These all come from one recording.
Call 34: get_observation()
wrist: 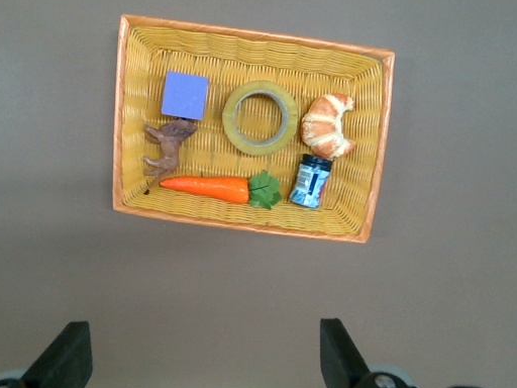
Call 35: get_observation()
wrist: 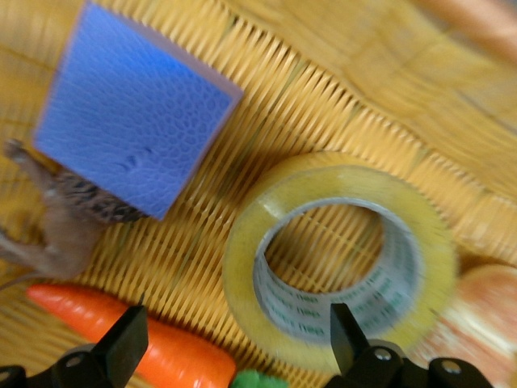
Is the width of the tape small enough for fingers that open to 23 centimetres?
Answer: Yes
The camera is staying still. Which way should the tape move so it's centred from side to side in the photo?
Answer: Left
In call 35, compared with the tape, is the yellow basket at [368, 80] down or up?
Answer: Up
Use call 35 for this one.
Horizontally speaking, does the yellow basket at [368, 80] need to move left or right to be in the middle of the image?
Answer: Left
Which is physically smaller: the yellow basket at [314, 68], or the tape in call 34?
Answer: The tape
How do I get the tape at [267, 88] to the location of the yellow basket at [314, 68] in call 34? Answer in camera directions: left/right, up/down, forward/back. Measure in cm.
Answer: 7 centimetres right, then 3 centimetres up, then 1 centimetre forward
